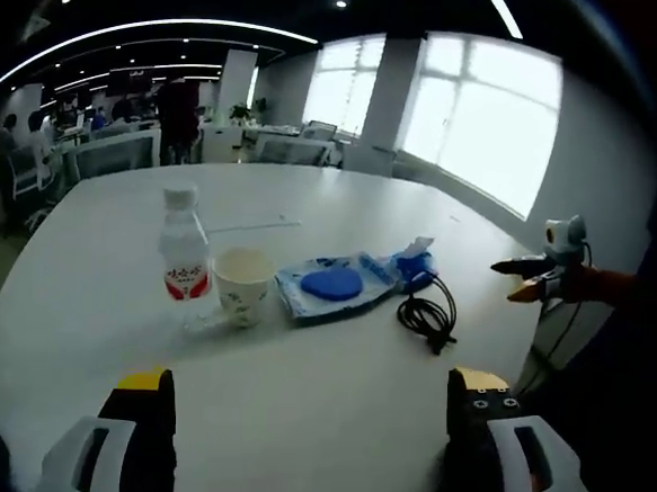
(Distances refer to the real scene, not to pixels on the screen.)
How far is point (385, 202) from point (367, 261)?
453 mm

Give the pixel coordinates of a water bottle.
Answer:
(184, 256)

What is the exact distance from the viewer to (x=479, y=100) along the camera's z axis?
182.3cm

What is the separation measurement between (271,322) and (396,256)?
0.967ft

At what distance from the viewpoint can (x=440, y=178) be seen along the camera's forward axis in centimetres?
239.8

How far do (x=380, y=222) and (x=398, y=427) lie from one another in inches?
21.23

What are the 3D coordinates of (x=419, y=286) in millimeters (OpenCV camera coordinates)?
(177, 77, 437)

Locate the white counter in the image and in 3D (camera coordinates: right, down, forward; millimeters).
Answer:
(311,423), at (-16, 181, 195)

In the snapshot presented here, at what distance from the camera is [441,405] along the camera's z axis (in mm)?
230

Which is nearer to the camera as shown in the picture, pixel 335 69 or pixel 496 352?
pixel 496 352

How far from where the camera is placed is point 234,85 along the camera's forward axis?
13.662 feet

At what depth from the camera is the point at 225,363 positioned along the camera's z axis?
0.762 ft

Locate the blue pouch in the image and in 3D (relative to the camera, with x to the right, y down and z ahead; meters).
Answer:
(337, 285), at (0.014, 0.061, 0.371)

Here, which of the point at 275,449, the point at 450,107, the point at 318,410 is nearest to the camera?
the point at 275,449

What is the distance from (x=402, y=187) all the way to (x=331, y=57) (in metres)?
4.178

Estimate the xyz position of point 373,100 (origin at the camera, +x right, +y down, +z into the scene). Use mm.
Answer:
(665, -2127, 2991)

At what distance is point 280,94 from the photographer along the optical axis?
483.4cm

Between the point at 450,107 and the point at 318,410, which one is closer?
the point at 318,410

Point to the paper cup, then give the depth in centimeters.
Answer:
(243,285), 25.1 centimeters

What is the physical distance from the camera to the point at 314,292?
1.161ft

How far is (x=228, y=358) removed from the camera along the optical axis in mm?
238
